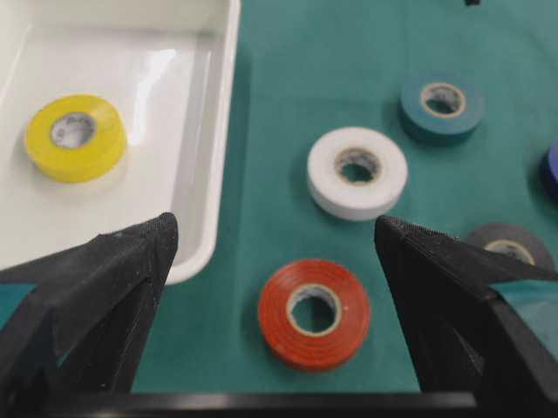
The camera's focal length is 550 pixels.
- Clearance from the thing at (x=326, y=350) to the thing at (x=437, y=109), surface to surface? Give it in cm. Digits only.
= 14.1
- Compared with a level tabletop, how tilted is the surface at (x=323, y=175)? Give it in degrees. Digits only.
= 1
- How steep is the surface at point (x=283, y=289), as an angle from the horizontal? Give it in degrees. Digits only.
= 1
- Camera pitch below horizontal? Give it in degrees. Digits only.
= 60
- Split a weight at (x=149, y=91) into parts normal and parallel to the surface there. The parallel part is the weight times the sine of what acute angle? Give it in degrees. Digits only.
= 0
